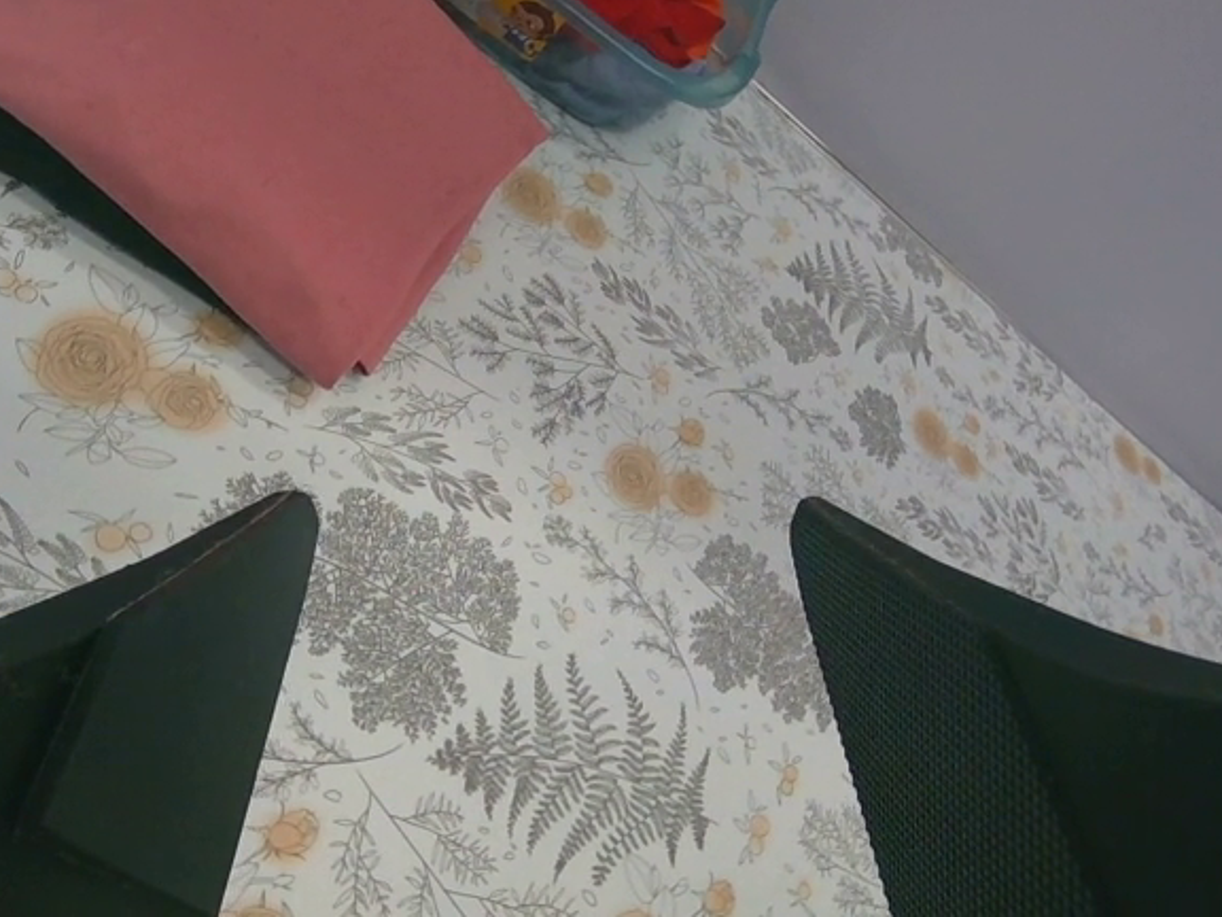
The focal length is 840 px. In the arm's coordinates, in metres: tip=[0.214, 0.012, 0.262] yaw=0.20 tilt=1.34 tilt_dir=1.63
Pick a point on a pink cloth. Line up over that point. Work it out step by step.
Pink cloth: pixel (242, 73)
Going straight down, the gripper lands at: (245, 666)
Offset right in the image ≈ -0.052 m
Offset up in the image ≈ 0.247 m
Image right, in the arm's axes = (cos(yaw), sin(yaw)) = (cos(0.20), sin(0.20)) = (0.980, 0.199)
Image up, in the arm's axes = (-sin(yaw), cos(yaw)) = (-0.199, 0.980)
Move = offset right × image right + offset up × image up = -0.052 × (0.980, 0.199) + 0.247 × (-0.199, 0.980) = (-0.100, 0.232) m
New position = tip + move = (0.214, 0.012) + (-0.100, 0.232) = (0.114, 0.244) m
Distance to move = √((-0.100)² + 0.232²) = 0.253 m
Lined up already (within 0.02 m)? 0.253 ≥ 0.02, so no
